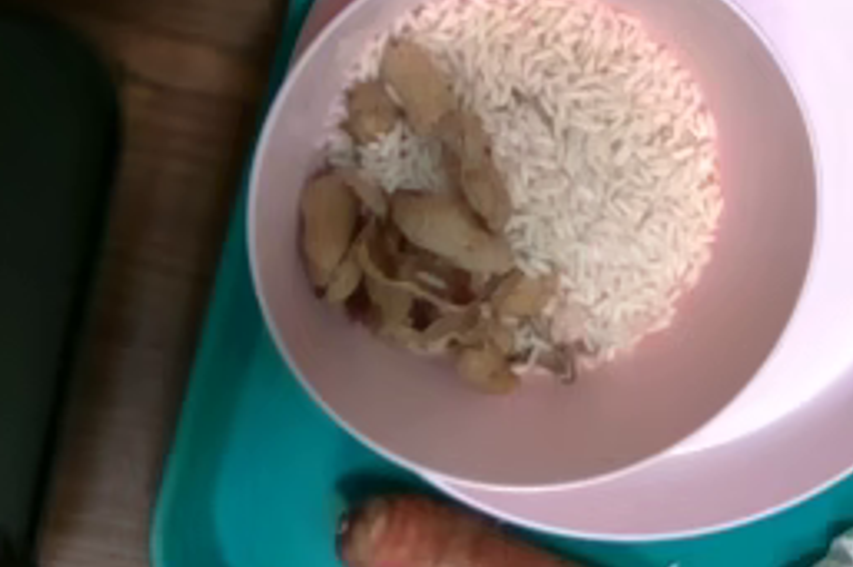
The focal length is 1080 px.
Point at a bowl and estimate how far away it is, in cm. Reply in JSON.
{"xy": [552, 436], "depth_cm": 25.0}
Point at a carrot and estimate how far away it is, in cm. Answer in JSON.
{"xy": [433, 555], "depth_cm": 26.6}
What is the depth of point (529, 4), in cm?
24.6
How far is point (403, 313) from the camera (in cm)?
24.2
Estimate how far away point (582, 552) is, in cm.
29.6
